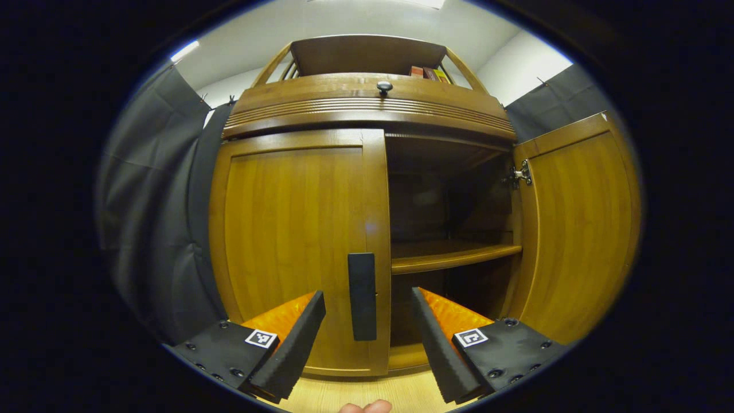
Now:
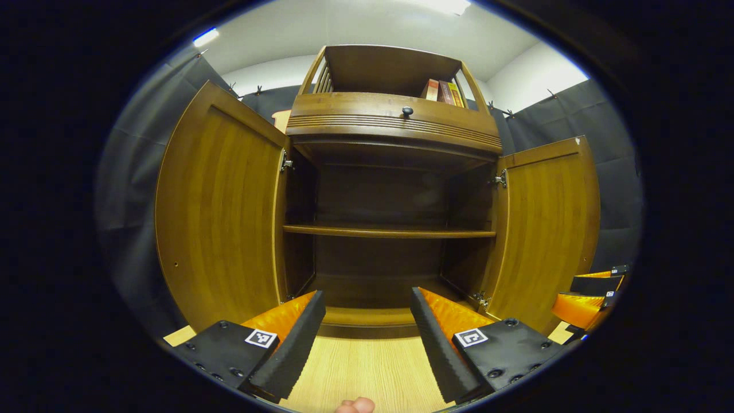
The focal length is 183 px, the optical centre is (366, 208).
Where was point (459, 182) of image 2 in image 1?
[460, 183]
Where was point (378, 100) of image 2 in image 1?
[344, 79]
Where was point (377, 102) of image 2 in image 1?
[342, 82]
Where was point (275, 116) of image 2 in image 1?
hidden
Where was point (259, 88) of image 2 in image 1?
[231, 98]
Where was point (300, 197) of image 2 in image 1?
hidden
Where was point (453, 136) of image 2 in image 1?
[453, 118]
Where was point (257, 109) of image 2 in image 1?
hidden
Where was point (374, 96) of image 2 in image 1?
[339, 77]
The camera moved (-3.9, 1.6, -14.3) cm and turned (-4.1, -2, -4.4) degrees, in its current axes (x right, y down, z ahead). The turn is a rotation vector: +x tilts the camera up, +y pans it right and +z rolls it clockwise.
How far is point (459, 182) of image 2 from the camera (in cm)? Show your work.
In image 1: (460, 183)
Lens distortion: too large to triangulate
Estimated depth: about 65.3 cm
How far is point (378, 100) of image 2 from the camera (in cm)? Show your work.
In image 1: (344, 79)
Lens distortion: too large to triangulate
Estimated depth: about 38.7 cm
